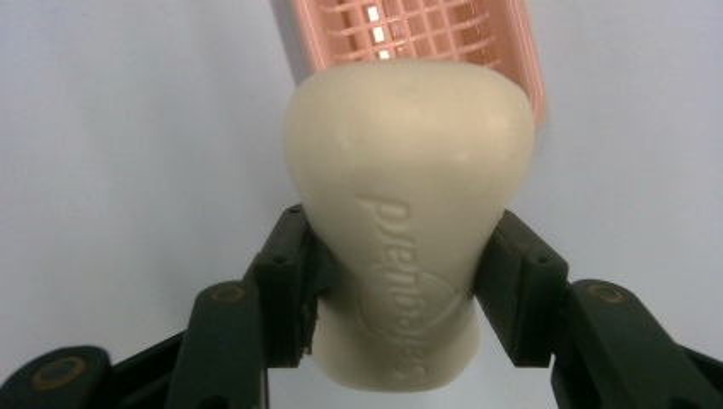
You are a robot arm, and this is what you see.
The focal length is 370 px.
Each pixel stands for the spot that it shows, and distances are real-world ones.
dist the spot at (604, 333) to the spot at (686, 278) ... 8 in
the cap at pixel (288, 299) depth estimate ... no cap in this image
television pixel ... not found
range to the spot at (289, 350) ... 3 in
pixel of the soap bar ... (408, 247)
